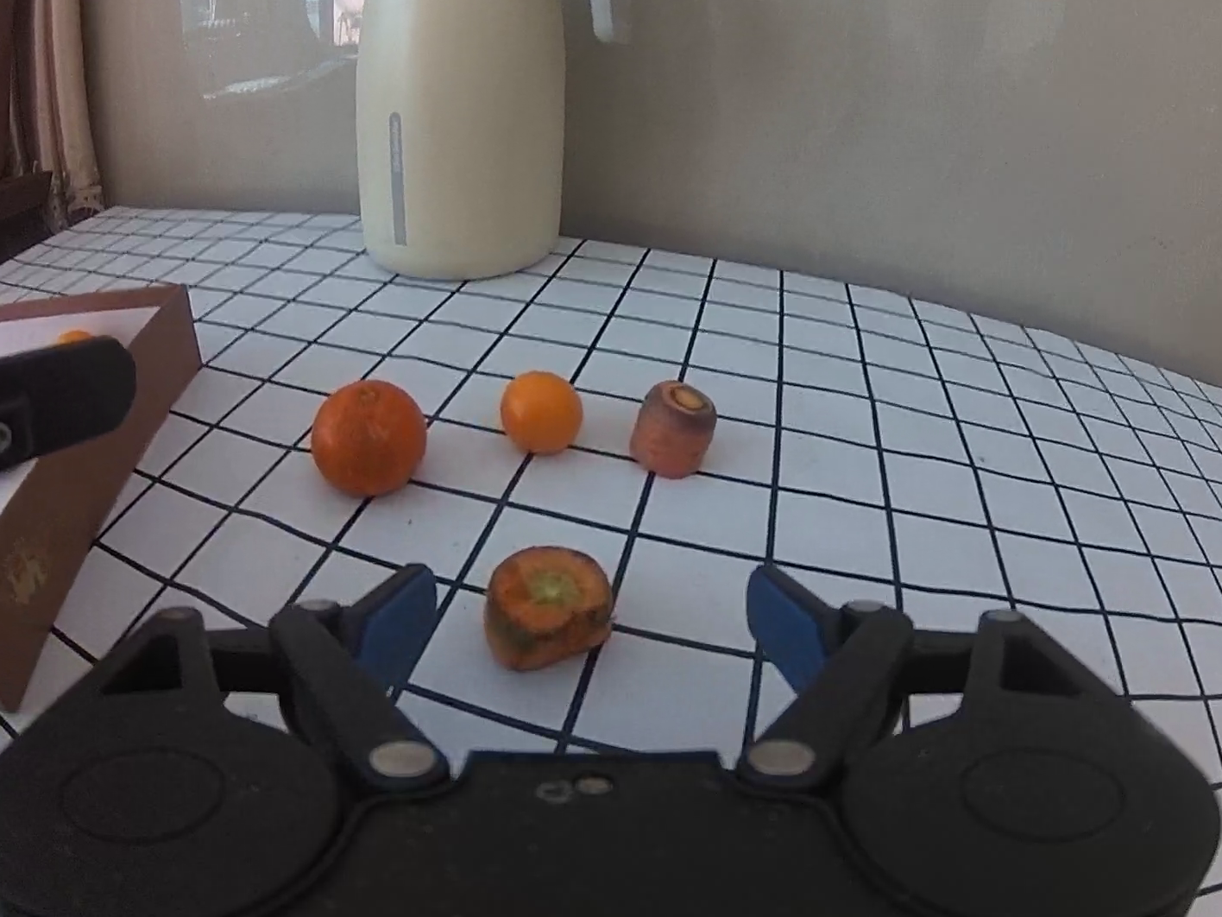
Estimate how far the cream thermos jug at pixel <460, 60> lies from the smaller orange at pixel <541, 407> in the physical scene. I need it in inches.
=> Just about 8.3in.
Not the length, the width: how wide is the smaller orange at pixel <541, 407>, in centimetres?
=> Best guess: 3.1cm.
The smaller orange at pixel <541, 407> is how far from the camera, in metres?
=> Around 0.238m.
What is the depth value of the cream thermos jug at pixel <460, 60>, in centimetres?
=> It's roughly 30.7cm from the lens.
